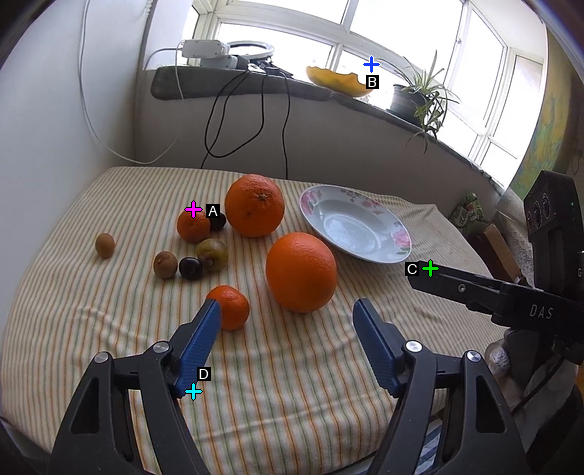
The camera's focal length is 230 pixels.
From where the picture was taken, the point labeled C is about twelve centimetres away.
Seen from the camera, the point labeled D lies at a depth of thirteen centimetres.
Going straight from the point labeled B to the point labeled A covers one hundred forty-two centimetres.
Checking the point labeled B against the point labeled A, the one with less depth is the point labeled A.
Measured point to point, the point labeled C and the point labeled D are eighteen centimetres apart.
